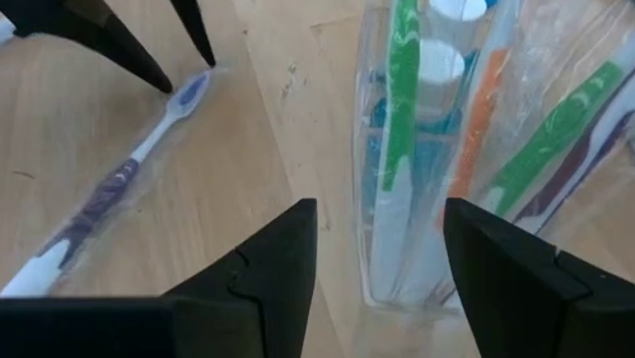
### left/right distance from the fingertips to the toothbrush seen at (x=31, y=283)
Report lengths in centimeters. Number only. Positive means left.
+14.8

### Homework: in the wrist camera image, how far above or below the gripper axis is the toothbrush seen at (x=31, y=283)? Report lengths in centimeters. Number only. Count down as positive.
+6.5

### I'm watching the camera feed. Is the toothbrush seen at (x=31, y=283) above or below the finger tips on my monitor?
below

